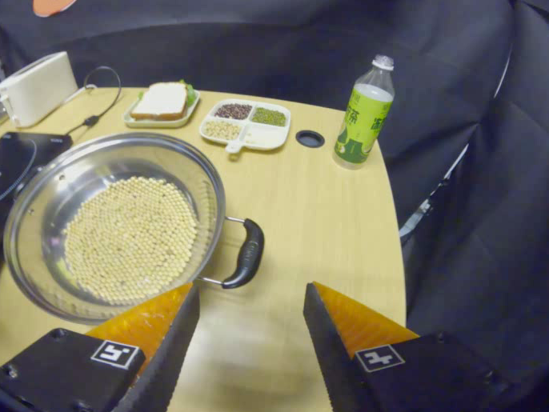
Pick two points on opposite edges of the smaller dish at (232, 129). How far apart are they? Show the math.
True size ≈ 17.2 cm
Edges: (200, 126), (290, 126)
Size in pixels = 290 − 200 = 90 px
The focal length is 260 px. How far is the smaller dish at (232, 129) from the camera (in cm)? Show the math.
Distance from the camera = focal length × true size ÷ size in pixels = 260 × 17.2 ÷ 90 = 49.7 cm
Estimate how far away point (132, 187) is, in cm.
33.0
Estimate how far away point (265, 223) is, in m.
0.335
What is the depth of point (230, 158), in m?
0.424
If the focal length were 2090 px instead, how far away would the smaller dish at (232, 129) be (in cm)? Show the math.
Distance from the camera = focal length × true size ÷ size in pixels = 2090 × 17.2 ÷ 90 = 399.4 cm
